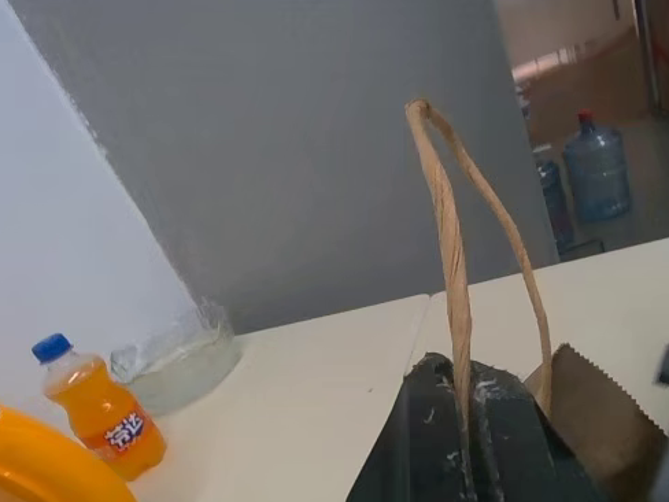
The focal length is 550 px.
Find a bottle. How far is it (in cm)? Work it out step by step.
Pixel: (106, 417)
Edge pixels: (41, 341), (149, 468)
Span in pixels = sqrt((149 - 41)^2 + (468 - 341)^2) = 167 px
True span: about 14.9 cm
Distance from the camera = focal length * true span / span in pixels = 550 * 14.9 / 167 = 49.1 cm
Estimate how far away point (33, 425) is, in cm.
33.7
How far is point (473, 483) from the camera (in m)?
0.064
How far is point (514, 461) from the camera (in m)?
0.064
